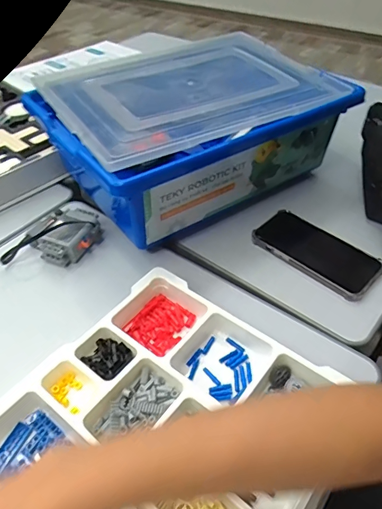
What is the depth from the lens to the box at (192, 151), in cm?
61.1
